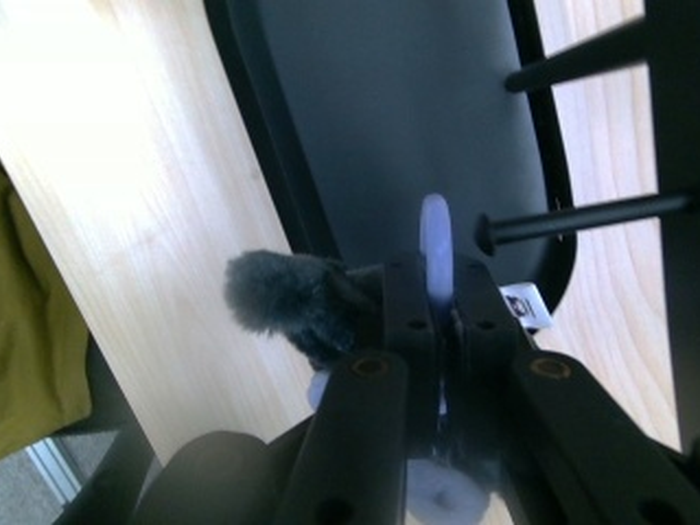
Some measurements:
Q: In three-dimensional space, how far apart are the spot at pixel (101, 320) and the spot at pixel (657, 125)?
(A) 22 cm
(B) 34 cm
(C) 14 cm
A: (B) 34 cm
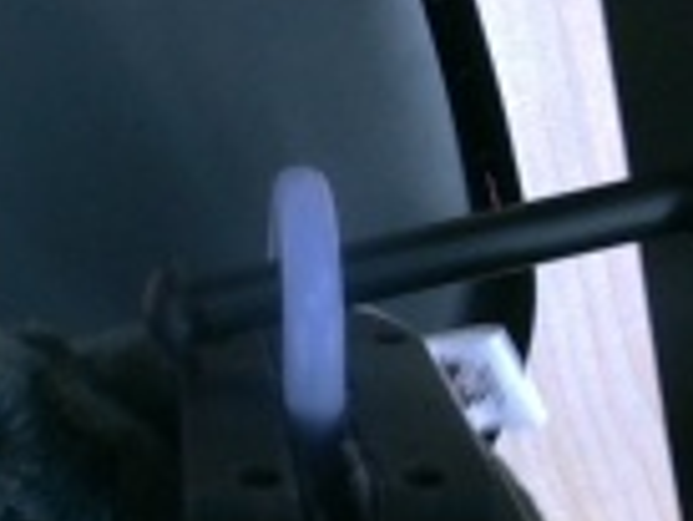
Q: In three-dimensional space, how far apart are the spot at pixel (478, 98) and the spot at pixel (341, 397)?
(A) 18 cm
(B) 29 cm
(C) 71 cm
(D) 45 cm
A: (A) 18 cm
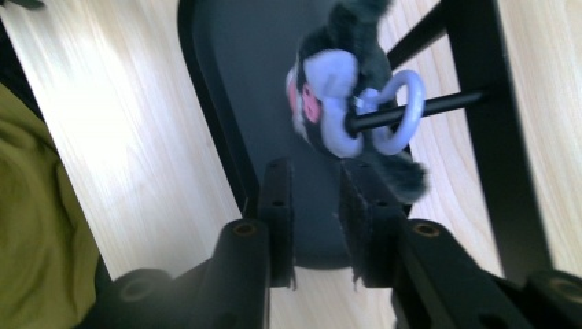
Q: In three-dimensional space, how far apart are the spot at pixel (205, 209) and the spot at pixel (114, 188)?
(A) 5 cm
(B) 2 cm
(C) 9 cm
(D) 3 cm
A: (C) 9 cm
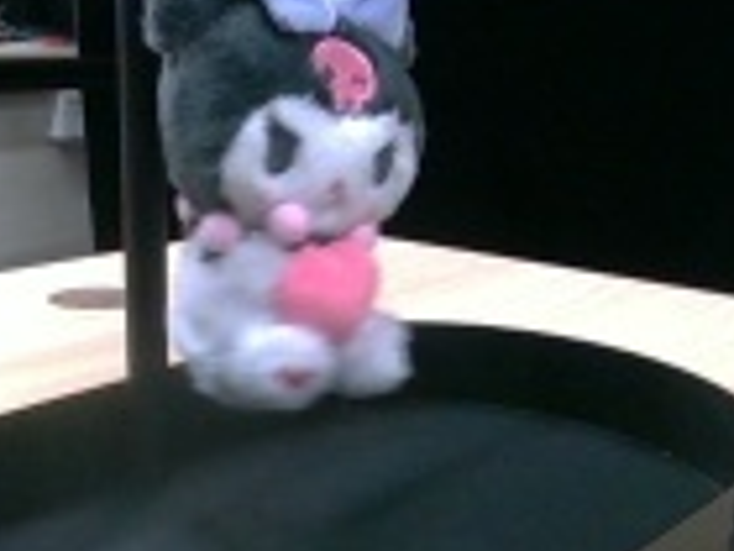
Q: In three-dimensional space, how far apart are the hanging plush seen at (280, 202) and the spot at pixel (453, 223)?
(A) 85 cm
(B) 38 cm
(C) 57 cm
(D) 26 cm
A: (A) 85 cm
